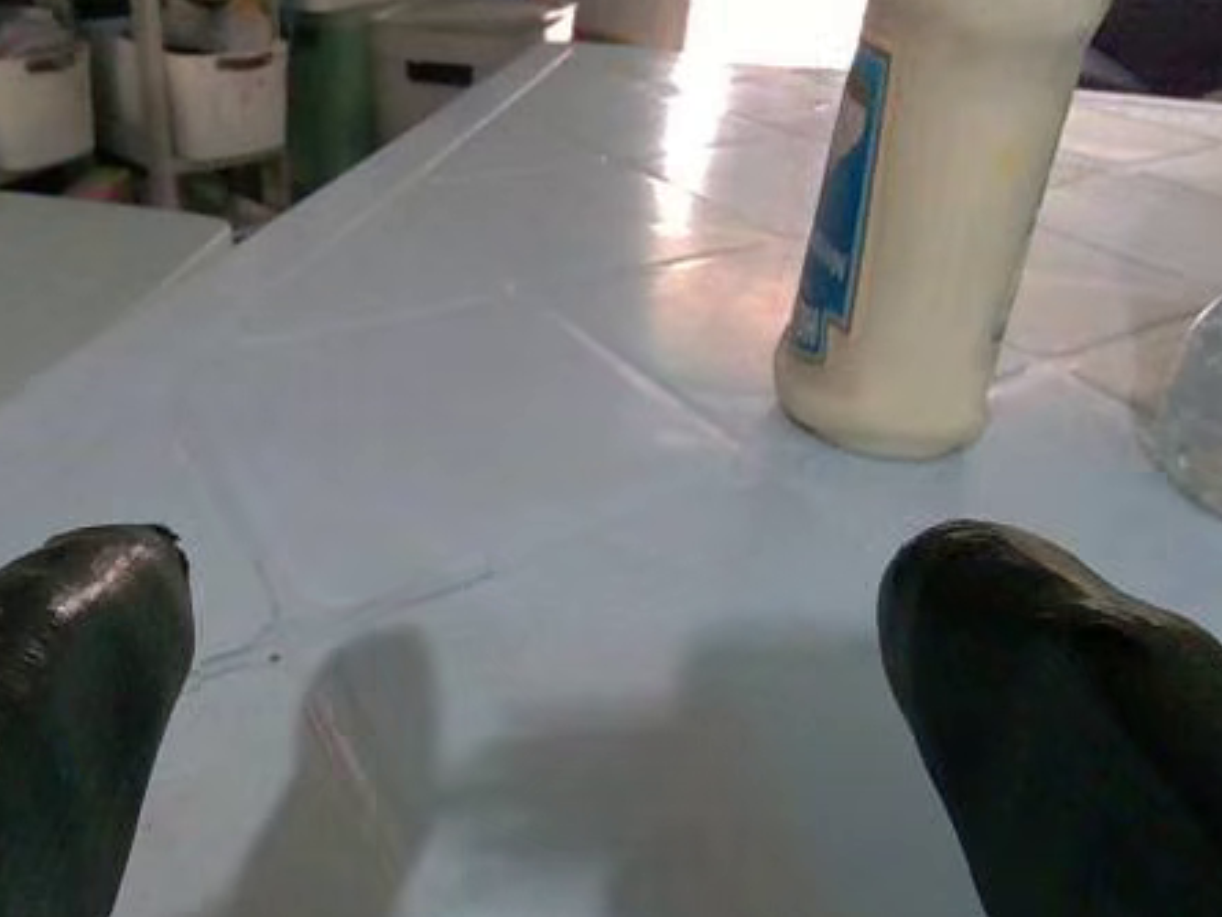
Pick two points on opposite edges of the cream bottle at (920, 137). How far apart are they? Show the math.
True span ≈ 4.4 cm
Edge pixels: (835, 118), (1049, 168)
Apparent span = sqrt((1049 - 835)^2 + (168 - 118)^2) = 220 px
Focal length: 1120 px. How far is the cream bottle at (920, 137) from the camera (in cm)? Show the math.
Depth = focal length * true span / apparent span = 1120 * 4.4 / 220 = 22.4 cm
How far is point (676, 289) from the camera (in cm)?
36.1
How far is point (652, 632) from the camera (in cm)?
20.5
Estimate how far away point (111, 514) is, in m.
0.228
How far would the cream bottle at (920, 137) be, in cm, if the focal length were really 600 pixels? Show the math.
Depth = focal length * true span / apparent span = 600 * 4.4 / 220 = 12.0 cm
